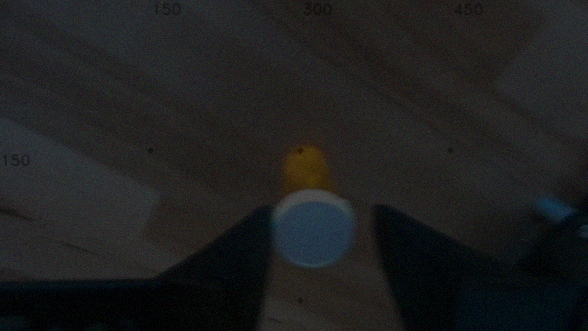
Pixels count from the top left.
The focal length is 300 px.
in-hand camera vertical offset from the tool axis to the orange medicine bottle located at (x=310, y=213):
Up: 0.3 inches
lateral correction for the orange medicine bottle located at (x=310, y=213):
Left: 0.3 inches
